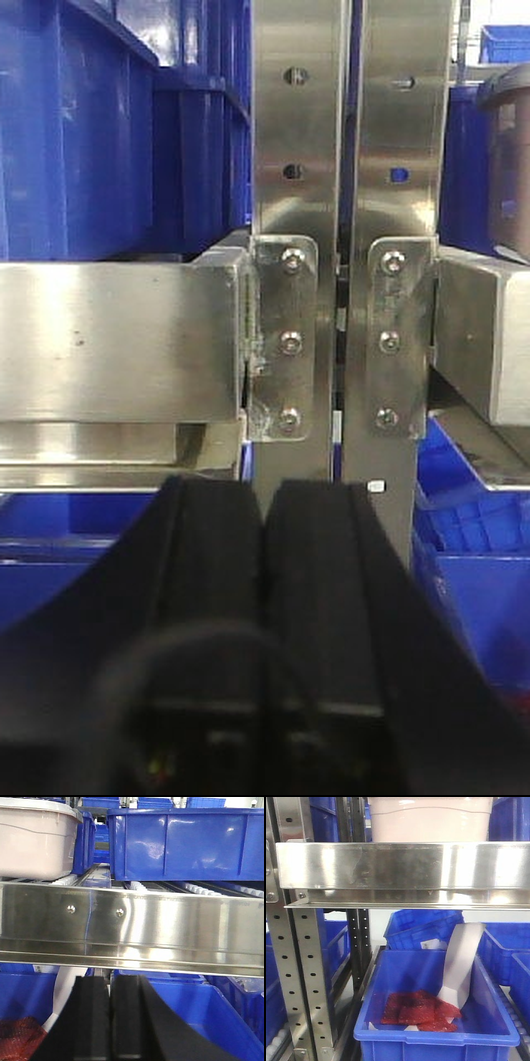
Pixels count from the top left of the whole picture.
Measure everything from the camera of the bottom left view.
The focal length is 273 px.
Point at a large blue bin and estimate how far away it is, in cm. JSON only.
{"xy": [195, 843], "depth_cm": 66.4}
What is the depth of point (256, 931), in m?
0.32
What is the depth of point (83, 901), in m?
0.32
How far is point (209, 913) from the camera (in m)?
0.32
